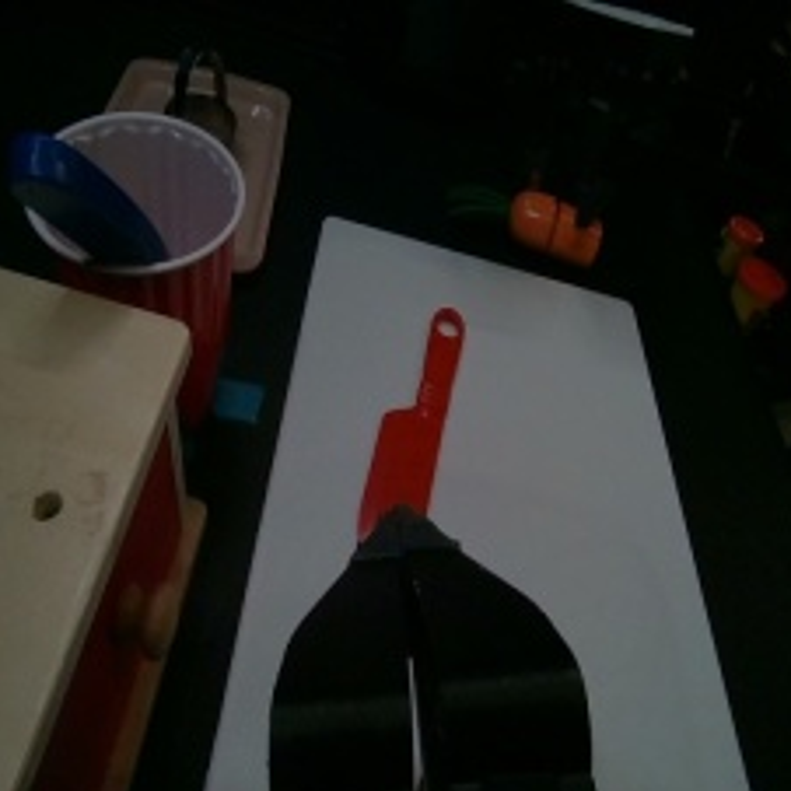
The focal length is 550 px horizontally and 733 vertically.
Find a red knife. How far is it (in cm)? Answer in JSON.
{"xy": [404, 460], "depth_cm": 34.2}
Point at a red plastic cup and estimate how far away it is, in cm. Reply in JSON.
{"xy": [180, 176], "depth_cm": 29.6}
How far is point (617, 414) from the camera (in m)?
0.414
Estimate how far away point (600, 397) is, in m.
0.419
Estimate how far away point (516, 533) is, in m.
0.343
